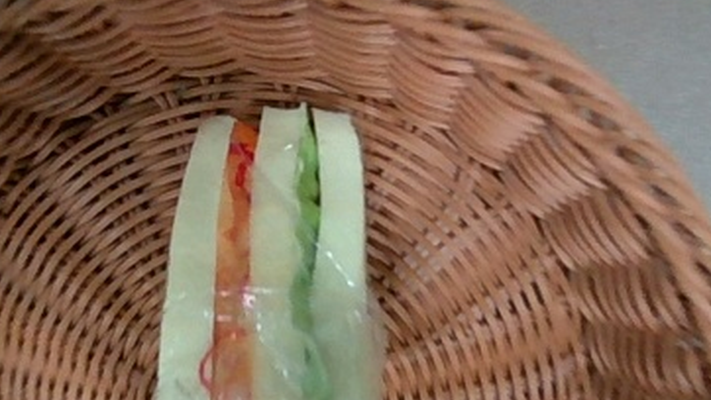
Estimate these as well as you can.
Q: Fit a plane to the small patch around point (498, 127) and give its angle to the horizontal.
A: around 45°
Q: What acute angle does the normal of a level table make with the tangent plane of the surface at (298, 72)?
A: around 41°
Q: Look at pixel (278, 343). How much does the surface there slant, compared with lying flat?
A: around 29°
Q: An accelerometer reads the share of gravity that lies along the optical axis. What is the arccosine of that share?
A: around 11°
